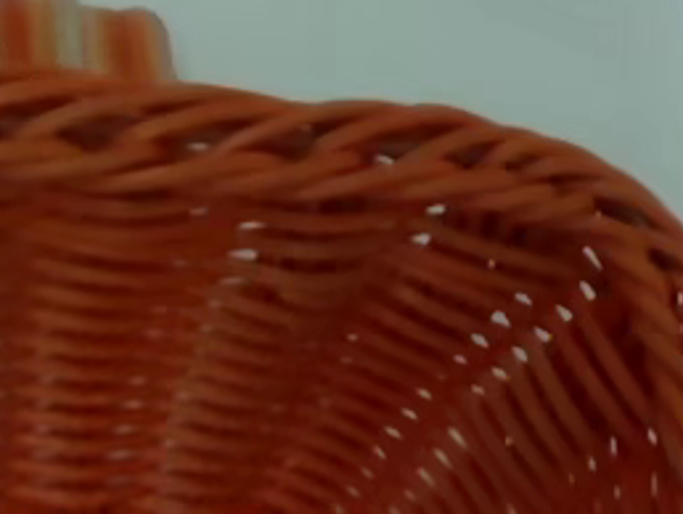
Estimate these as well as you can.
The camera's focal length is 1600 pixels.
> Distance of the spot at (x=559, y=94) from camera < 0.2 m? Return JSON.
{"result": false}
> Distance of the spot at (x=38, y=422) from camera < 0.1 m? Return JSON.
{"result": false}
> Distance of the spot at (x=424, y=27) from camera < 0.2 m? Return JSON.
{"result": false}
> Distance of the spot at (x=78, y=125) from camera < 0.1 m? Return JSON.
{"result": false}
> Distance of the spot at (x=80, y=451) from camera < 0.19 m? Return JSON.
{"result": false}
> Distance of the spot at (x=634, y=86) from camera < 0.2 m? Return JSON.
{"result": false}
